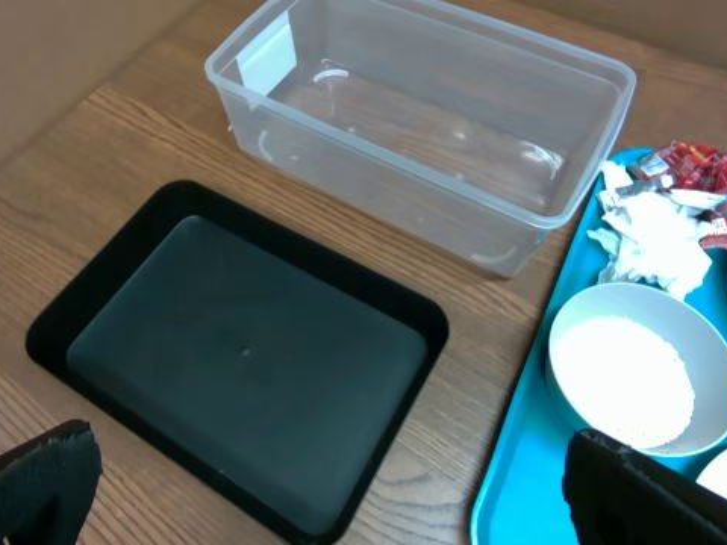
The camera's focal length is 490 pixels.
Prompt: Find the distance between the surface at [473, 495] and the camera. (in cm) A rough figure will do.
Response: 34 centimeters

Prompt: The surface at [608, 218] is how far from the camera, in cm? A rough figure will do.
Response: 41 centimeters

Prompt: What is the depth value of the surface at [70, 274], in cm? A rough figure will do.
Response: 42 centimeters

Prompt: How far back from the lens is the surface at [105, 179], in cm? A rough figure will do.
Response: 47 centimeters

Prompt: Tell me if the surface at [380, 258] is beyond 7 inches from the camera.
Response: Yep

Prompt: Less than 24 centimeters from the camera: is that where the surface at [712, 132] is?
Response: Nope

